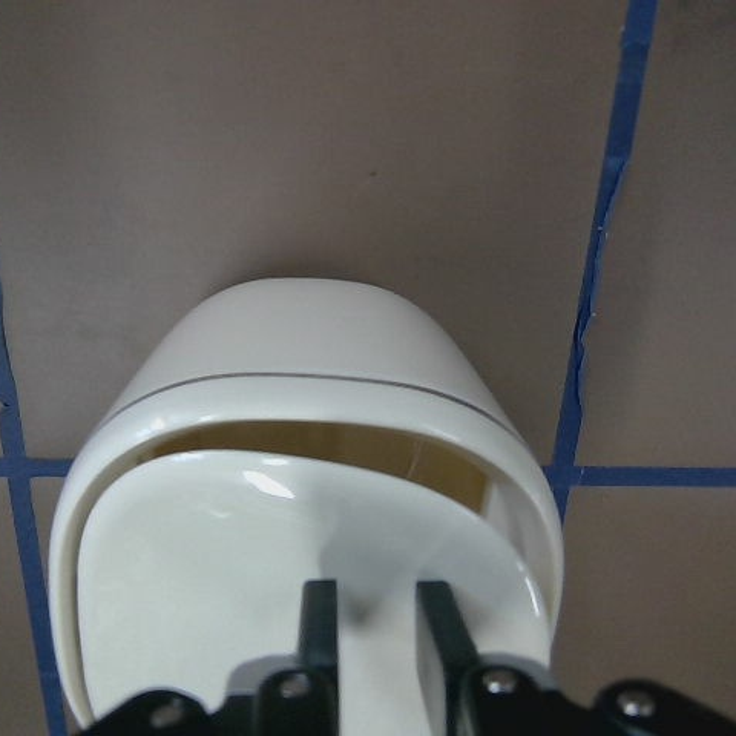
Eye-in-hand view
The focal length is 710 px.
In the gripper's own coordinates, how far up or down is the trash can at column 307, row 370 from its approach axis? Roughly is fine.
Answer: Up 6cm
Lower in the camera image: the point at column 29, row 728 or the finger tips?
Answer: The point at column 29, row 728
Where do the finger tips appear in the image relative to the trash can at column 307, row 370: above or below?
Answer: Below
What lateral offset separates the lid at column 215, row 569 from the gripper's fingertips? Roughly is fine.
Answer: Left 4cm
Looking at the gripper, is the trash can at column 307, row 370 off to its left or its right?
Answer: Left
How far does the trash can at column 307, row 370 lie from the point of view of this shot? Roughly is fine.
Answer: Approx. 17cm
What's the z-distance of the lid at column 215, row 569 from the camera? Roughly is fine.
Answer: Approx. 16cm
